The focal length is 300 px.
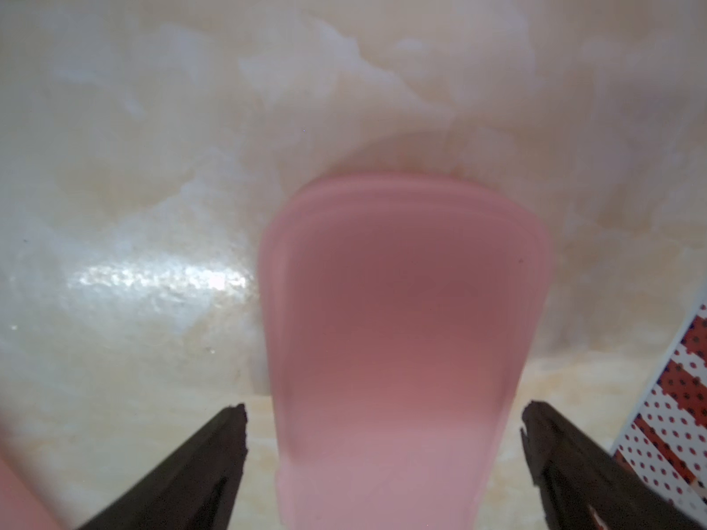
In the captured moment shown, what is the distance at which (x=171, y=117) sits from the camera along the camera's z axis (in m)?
0.08

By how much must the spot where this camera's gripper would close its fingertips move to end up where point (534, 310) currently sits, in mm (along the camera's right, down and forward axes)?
(52, -35, 1)

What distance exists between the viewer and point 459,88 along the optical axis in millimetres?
72

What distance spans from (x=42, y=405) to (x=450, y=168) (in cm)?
15.8

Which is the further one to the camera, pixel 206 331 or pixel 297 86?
pixel 206 331

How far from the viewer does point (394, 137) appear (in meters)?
0.08

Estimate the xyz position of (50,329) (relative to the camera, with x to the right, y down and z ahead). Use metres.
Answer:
(-0.094, 0.019, 0.103)

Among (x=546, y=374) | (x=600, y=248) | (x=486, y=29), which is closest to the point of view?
(x=486, y=29)

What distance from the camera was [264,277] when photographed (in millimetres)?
93

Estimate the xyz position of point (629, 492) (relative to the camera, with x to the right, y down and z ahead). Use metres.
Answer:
(0.057, 0.044, 0.056)

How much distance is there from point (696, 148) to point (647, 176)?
1.4 cm

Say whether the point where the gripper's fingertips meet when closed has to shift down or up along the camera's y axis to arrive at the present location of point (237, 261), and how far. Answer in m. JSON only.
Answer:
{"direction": "up", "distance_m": 0.050}

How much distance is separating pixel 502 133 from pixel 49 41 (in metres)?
0.11

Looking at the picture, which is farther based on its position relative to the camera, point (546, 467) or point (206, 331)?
point (206, 331)

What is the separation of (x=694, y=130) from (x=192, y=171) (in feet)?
0.45

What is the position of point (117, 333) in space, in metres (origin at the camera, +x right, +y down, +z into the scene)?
(-0.075, 0.020, 0.104)

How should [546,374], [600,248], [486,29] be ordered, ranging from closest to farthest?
[486,29]
[600,248]
[546,374]

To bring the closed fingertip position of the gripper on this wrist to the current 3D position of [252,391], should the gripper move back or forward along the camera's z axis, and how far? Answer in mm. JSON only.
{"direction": "forward", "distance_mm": 18}

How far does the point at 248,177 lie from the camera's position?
0.271 ft

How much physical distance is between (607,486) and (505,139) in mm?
79

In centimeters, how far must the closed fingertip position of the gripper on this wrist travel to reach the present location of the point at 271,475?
6.6

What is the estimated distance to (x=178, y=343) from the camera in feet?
0.34

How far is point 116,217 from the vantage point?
0.09 meters

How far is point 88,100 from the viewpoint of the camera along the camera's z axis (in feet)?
0.25

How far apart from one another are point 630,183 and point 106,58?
140 mm

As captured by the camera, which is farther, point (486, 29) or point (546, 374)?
point (546, 374)

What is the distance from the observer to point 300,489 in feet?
0.39
